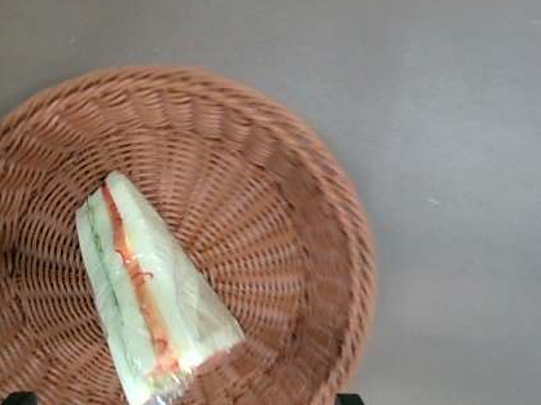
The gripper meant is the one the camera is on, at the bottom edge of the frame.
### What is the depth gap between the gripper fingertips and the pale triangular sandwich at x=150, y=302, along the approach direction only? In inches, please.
Around 4.8 in forward.

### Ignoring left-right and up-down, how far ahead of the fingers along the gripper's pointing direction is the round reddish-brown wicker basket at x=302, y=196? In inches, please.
Still 7.6 in.

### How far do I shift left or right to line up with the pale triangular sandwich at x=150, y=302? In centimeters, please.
3.0 cm to the left, approximately.

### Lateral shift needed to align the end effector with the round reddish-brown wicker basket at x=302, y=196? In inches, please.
My estimate is 2.5 in to the right.

